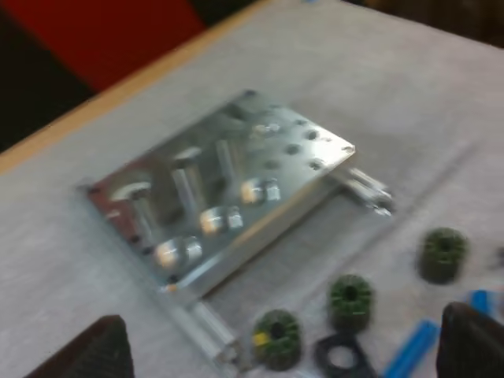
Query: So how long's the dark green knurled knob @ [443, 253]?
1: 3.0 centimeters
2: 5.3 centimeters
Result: 2: 5.3 centimeters
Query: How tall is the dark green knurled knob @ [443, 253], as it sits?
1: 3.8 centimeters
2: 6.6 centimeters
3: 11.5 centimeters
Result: 1: 3.8 centimeters
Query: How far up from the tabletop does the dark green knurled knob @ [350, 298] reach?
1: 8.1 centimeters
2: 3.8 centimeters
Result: 2: 3.8 centimeters
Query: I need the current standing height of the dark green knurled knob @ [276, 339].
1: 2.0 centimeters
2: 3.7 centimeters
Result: 2: 3.7 centimeters
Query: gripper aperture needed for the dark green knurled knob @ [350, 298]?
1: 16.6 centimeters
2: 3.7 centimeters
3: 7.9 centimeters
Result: 2: 3.7 centimeters
